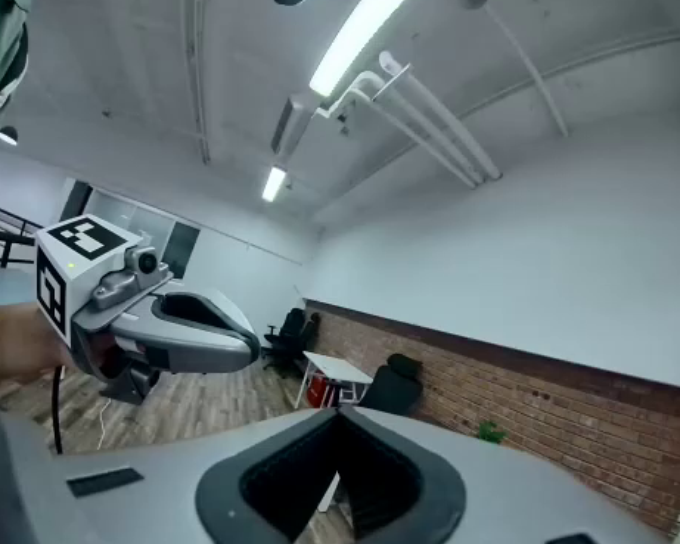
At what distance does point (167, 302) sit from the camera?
0.16 m

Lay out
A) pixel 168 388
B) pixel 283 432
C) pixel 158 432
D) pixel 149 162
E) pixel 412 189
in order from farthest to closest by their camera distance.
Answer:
pixel 149 162 > pixel 412 189 > pixel 168 388 > pixel 158 432 > pixel 283 432

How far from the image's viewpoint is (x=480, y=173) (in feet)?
5.79

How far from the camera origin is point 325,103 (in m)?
1.64

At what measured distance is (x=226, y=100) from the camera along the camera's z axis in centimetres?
235.3

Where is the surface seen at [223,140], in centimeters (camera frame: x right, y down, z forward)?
(-185.2, -216.0, 314.2)

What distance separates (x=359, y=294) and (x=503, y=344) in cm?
184.3

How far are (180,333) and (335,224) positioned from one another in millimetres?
4495

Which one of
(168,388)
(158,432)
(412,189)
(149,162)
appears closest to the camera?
(158,432)

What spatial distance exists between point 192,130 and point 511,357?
4933 millimetres

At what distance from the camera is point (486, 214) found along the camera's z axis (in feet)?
5.45

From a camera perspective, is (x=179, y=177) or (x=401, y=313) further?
(x=179, y=177)

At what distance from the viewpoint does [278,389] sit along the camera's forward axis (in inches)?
107.83

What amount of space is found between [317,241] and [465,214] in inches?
134.67

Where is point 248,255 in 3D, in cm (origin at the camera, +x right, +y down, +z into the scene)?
(-180.9, -34.4, 424.2)

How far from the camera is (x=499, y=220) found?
60.46 inches

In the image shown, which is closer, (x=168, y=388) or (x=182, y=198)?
(x=168, y=388)

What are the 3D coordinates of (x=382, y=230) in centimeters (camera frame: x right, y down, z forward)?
(56.3, -55.0, 291.8)

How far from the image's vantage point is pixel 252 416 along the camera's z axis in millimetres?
1875

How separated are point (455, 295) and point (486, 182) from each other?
1.09 meters

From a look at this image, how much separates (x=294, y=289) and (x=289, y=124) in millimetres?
3268

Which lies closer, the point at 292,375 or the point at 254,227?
the point at 292,375

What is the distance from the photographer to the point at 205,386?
82.16 inches
